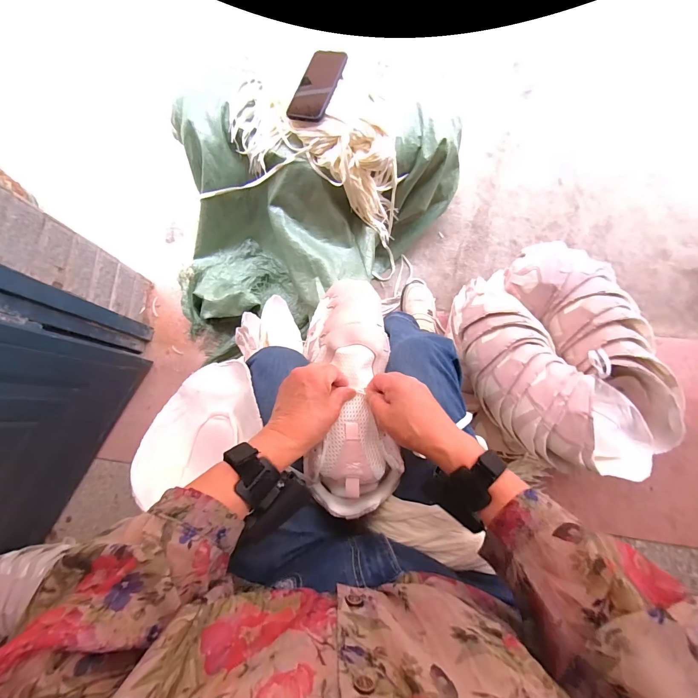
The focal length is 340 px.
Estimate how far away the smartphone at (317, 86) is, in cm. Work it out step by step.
Edges: (335, 51), (301, 121)
Physical size across the view ≈ 16.2 cm
Apparent size = sqrt((335 - 301)^2 + (121 - 51)^2) = 78 px
Depth = focal length * physical size / apparent size = 340 * 16.2 / 78 = 70.6 cm
